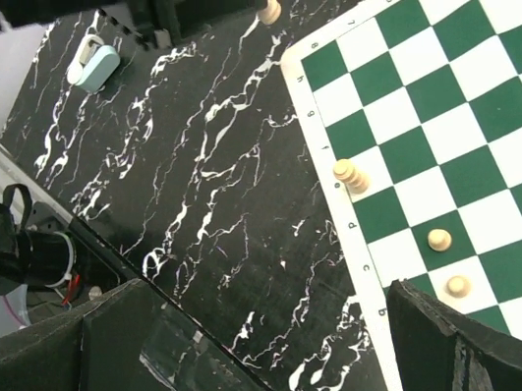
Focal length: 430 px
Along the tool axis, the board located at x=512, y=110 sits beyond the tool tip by 18.3 cm.
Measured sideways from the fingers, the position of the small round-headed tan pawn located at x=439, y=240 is 11.9 cm right.
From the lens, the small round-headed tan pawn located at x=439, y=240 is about 30.9 cm away.
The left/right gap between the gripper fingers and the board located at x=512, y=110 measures 17.2 cm right.
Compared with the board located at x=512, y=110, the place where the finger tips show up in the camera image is lower.
